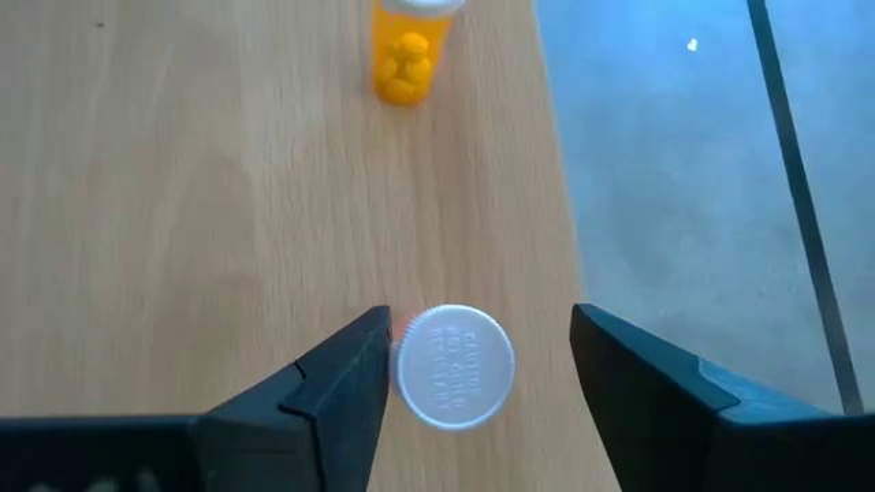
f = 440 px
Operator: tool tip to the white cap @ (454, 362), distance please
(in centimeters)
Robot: About 1.9 centimeters.
